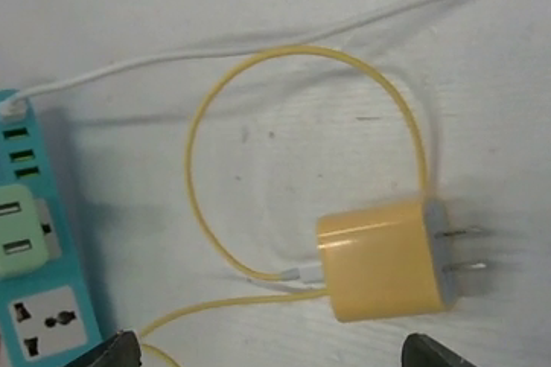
Query: In camera depth, does carrying the yellow plug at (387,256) to the teal power strip take it farther from the lens or closer to the lens?
Result: farther
Query: Please indicate whether the robot's gripper is to the left or right of the yellow plug in the image.
Result: left
Query: Direction check: does moving the yellow plug to the teal power strip mean going left or right in the image?
Result: left
